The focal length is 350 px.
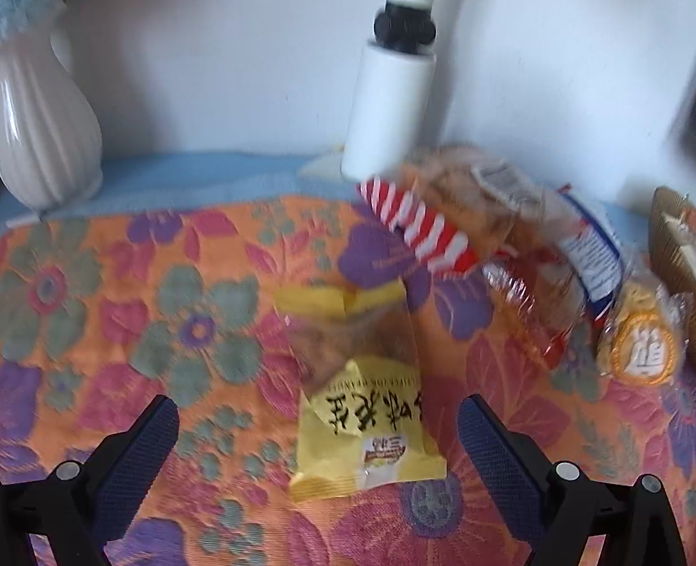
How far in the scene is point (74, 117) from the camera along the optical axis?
0.544 feet

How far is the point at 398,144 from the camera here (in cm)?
20.8

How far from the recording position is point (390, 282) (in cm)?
17.5

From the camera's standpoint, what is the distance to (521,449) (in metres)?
0.076

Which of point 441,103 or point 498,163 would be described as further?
point 441,103

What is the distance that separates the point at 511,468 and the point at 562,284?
0.134m

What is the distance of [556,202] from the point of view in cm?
16.4

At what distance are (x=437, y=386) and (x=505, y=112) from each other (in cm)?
25.6

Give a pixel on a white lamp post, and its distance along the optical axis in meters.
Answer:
(395, 76), 0.170 meters

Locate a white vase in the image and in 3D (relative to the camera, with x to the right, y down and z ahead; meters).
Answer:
[40,127], at (-0.198, -0.108, 0.143)

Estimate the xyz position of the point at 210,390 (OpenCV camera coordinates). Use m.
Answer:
(-0.061, 0.048, 0.141)

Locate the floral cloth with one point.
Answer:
(91,325)

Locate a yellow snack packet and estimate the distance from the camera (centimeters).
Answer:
(362,387), 12.5 centimeters

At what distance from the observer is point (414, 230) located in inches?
6.23

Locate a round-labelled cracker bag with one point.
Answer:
(647, 336)

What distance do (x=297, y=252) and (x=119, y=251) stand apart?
111 mm

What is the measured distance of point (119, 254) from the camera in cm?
17.6

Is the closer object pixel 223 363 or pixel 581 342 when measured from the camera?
pixel 223 363

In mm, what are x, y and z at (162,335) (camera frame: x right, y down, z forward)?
(-91, 25, 152)

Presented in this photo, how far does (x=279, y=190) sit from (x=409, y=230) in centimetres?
9.3

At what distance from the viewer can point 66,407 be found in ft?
0.384

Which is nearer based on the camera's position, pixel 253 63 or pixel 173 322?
pixel 173 322
